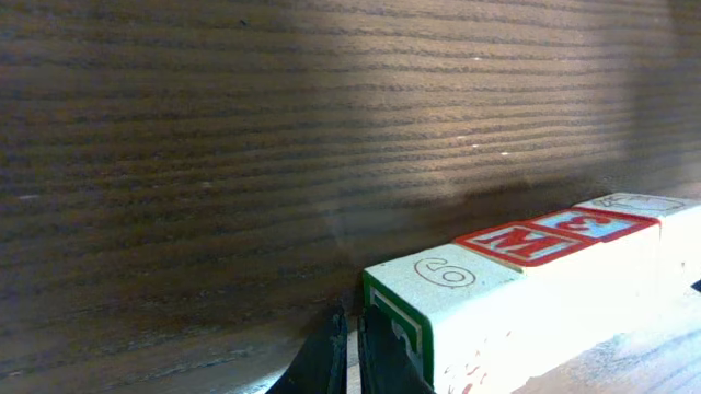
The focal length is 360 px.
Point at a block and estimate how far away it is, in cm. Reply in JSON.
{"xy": [461, 304], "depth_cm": 7.8}
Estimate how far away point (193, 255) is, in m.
0.080
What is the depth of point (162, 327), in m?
0.080
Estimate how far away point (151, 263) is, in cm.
7.7
